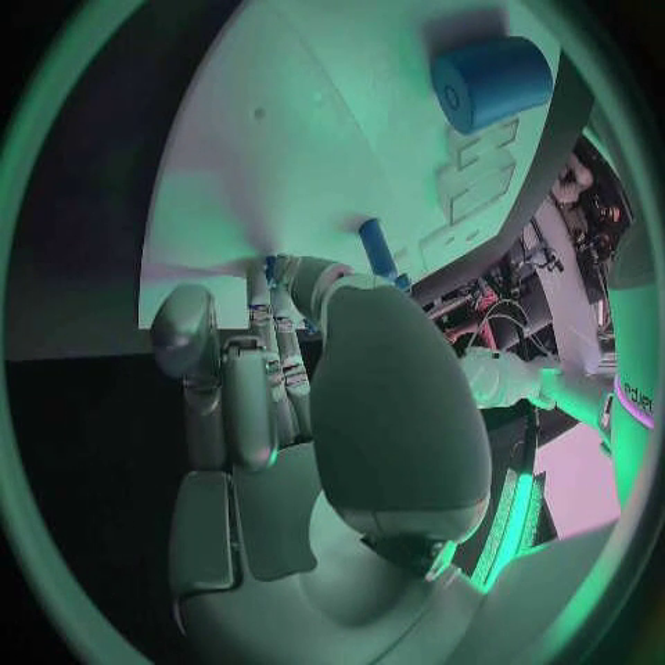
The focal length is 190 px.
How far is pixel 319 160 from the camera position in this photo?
3.19 inches

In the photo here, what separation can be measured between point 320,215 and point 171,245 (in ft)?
0.303

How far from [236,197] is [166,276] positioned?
0.064m

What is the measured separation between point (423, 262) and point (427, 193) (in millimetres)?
129

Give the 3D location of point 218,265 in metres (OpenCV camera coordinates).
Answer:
(-0.073, -0.036, 0.108)

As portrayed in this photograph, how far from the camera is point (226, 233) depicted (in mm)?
91

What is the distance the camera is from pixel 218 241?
0.093 metres

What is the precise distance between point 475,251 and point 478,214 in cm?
18.4

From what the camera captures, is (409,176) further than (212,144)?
Yes

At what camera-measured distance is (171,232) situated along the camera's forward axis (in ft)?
0.234

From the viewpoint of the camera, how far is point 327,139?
0.073 meters

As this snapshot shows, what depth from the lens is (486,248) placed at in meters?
0.306

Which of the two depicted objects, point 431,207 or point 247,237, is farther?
point 431,207

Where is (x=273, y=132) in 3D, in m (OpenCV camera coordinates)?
(-0.024, -0.070, 0.061)

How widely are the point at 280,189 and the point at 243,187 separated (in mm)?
20

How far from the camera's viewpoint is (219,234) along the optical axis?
0.295ft

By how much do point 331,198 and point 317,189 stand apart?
12 millimetres

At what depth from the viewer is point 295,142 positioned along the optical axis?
0.226 feet

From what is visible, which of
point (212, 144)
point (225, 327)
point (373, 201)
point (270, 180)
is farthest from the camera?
point (225, 327)

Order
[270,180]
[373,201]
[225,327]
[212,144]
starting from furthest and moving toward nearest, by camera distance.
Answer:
[225,327], [373,201], [270,180], [212,144]

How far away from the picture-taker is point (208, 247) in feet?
0.302

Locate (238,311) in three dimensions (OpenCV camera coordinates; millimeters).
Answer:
(-96, -19, 188)

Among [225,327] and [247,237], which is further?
[225,327]
